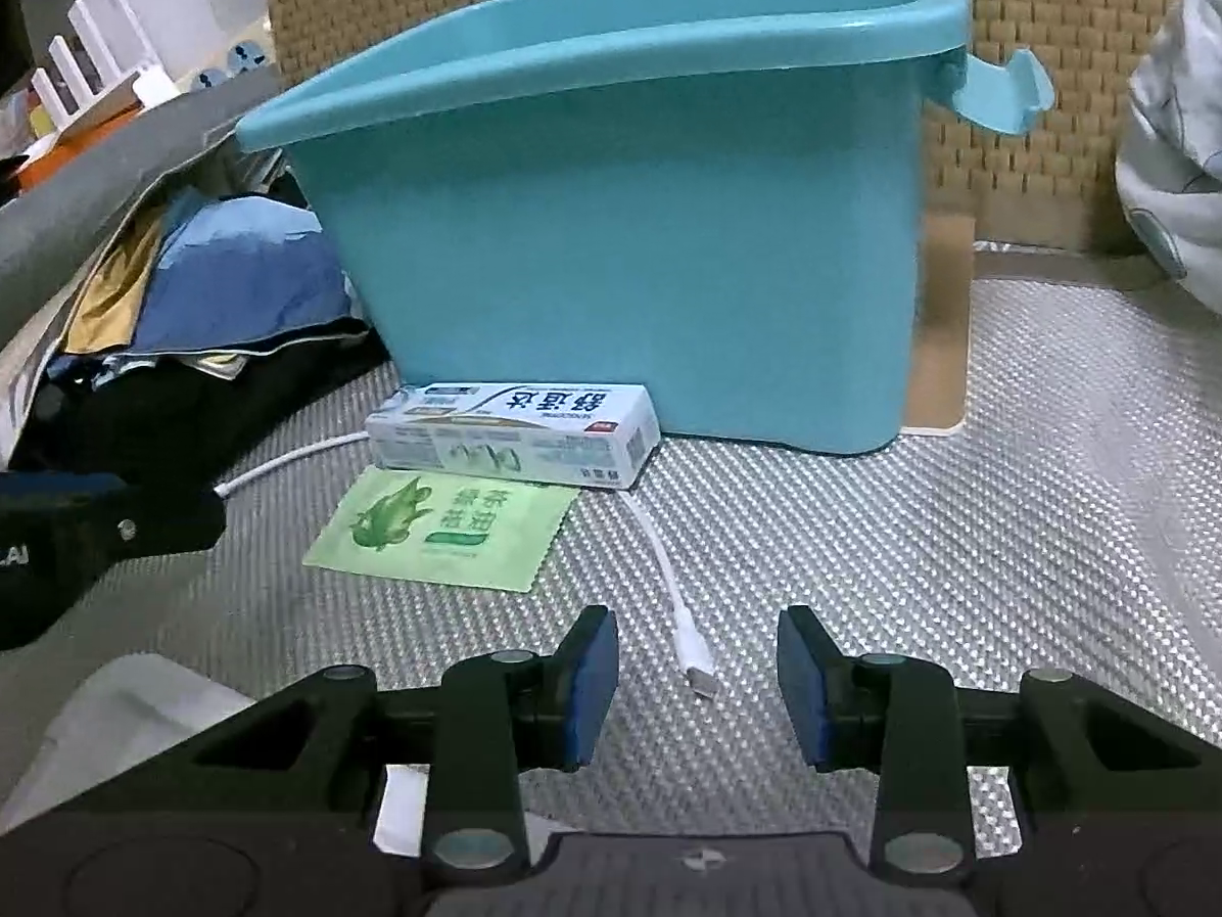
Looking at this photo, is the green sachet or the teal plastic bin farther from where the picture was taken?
green sachet

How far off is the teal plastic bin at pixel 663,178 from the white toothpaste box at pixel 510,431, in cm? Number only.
10.9

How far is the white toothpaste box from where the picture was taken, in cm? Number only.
26.8

